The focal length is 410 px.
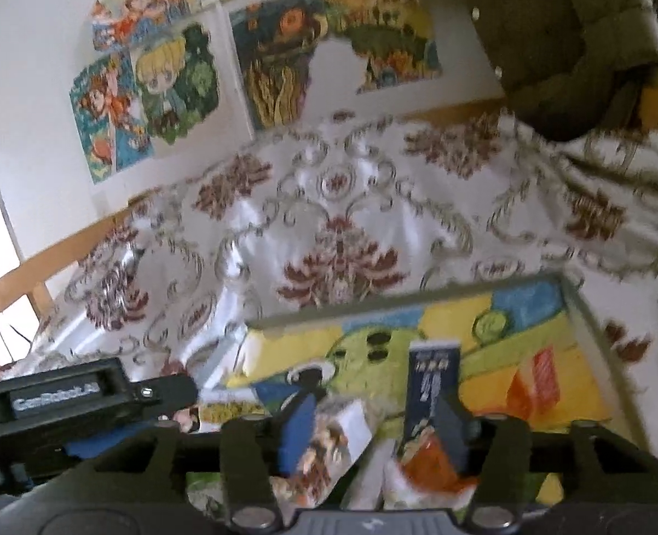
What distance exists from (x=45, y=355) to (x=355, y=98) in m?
0.921

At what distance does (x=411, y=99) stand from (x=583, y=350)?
0.898 meters

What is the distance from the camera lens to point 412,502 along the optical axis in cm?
18.1

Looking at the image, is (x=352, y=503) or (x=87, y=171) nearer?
(x=352, y=503)

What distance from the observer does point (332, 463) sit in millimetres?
215

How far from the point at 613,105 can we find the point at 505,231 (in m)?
0.331

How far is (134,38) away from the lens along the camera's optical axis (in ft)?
3.161

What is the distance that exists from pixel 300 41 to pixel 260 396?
940 mm

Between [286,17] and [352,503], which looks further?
[286,17]

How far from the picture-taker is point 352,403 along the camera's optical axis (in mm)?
264

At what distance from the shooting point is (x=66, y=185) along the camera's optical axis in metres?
1.128

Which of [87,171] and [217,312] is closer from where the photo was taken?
[217,312]

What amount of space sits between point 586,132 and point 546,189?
195 millimetres

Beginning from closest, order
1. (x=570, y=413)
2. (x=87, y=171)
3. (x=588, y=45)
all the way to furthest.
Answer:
1. (x=570, y=413)
2. (x=588, y=45)
3. (x=87, y=171)

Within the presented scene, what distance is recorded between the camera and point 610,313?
0.290m

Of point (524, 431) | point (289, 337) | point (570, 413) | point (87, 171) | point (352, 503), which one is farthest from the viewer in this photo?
point (87, 171)

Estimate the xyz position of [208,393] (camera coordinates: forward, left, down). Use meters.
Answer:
(0.351, 0.113, 0.114)

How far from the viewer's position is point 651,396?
19.8 cm

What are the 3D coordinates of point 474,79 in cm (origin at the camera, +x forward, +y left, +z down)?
(97.1, -37.7, -52.0)

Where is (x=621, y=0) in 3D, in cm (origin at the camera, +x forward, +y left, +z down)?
(38.8, -41.4, -41.9)

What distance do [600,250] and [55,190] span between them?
1.467 m

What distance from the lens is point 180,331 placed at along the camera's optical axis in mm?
493

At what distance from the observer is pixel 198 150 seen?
107.8 centimetres
